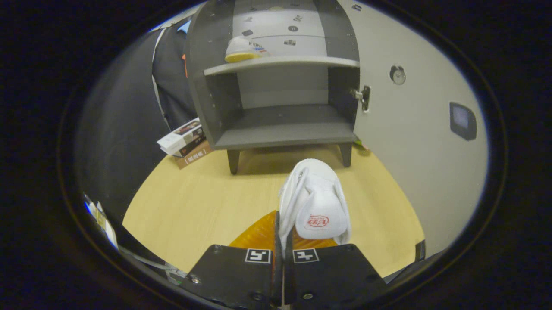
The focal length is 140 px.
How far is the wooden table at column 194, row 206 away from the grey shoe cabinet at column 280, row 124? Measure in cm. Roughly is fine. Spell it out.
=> Thirty-five centimetres
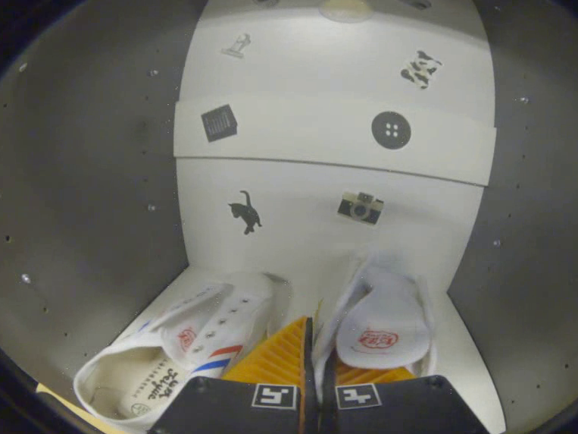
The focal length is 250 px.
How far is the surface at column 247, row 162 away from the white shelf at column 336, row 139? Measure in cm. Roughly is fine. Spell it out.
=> Nine centimetres
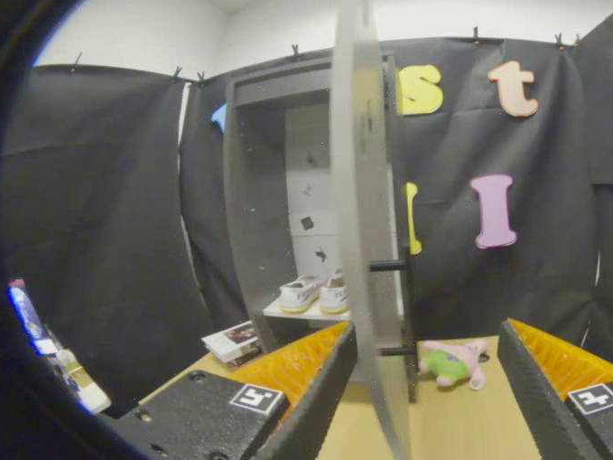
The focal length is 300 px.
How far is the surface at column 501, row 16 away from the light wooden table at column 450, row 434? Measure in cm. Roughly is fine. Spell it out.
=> One hundred seventy-nine centimetres
